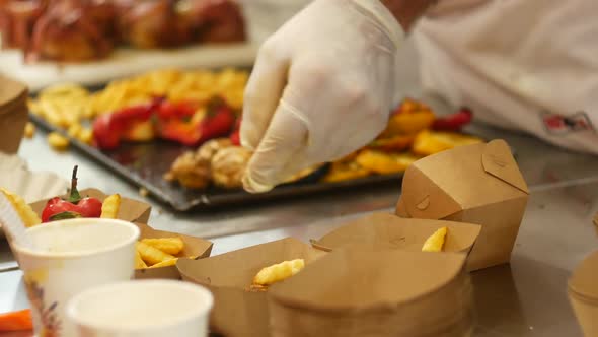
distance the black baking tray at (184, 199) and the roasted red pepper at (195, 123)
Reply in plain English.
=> Around 7.1 inches.
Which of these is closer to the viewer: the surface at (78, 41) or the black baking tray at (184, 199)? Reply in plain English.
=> Should be the black baking tray at (184, 199).
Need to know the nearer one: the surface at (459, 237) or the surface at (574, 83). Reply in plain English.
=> The surface at (459, 237) is closer to the camera.
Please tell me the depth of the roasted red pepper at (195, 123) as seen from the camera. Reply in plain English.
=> 47.7 inches from the camera.
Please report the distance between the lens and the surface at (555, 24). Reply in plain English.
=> Roughly 44.3 inches.
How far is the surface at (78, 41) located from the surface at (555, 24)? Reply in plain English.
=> I'd say 26.1 inches.
